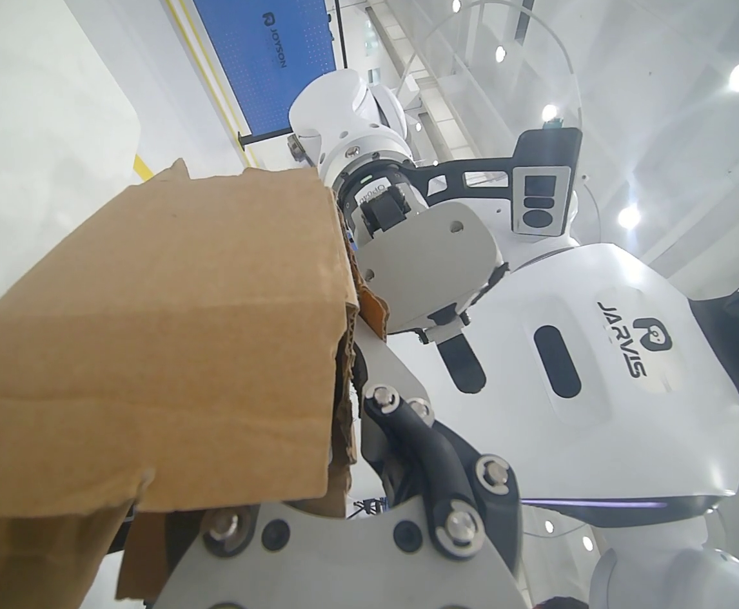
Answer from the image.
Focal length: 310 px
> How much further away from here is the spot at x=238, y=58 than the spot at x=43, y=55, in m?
2.05m
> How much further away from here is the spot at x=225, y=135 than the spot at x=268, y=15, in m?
0.52m
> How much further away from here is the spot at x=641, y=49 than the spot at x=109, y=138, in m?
2.81m
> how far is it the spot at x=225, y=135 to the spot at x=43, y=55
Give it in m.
2.84m
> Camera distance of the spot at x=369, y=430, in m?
0.09m
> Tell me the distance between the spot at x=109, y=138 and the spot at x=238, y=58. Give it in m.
2.69m
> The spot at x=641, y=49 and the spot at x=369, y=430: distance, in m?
5.01m
